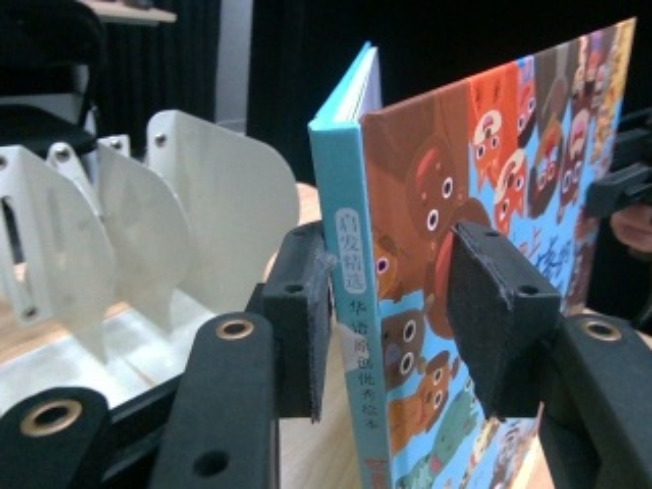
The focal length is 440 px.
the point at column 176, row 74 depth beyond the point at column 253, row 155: 1823 mm
